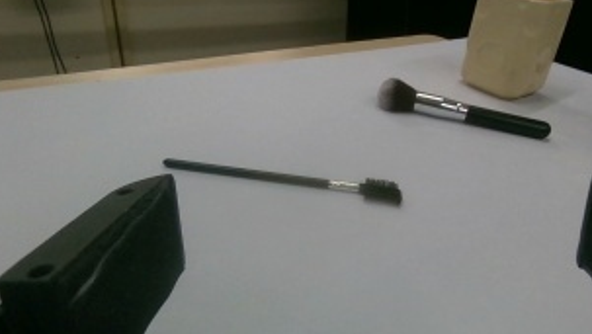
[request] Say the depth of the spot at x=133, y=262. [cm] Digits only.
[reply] 7.6
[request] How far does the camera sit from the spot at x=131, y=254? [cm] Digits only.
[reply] 7.6
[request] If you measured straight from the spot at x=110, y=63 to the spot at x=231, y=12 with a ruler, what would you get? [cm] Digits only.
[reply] 47.8
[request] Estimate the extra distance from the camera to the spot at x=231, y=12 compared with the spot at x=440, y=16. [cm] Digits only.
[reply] 28.7
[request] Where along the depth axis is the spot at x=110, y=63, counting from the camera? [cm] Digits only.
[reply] 149.9
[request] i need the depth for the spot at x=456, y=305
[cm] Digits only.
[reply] 20.7
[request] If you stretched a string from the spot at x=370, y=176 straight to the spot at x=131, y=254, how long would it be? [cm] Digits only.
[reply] 24.5
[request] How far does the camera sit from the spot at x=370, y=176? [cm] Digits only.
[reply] 30.6
